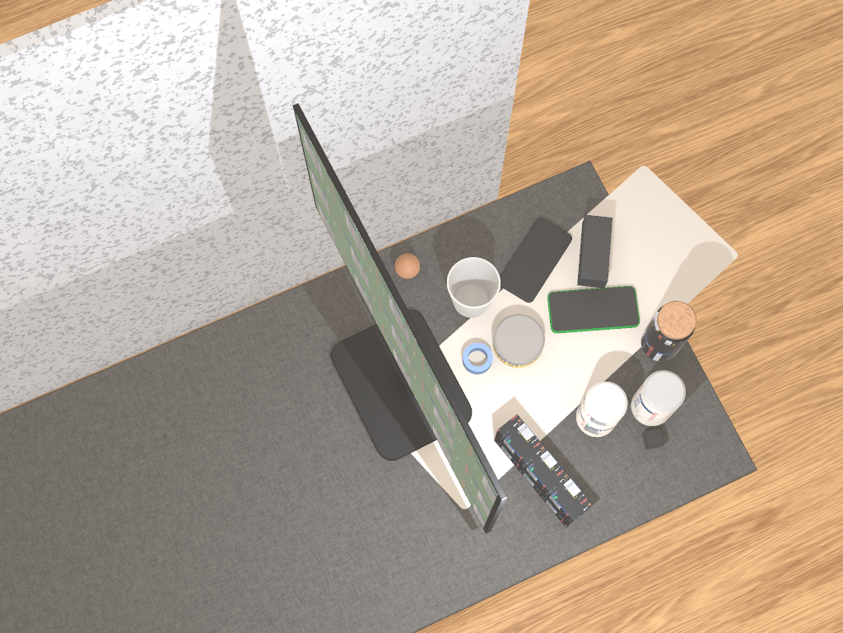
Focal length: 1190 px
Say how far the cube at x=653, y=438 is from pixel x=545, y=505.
approx 0.7 ft
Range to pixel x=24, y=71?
5.3 ft from the camera.
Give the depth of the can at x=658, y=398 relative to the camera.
Close to 6.1 ft.
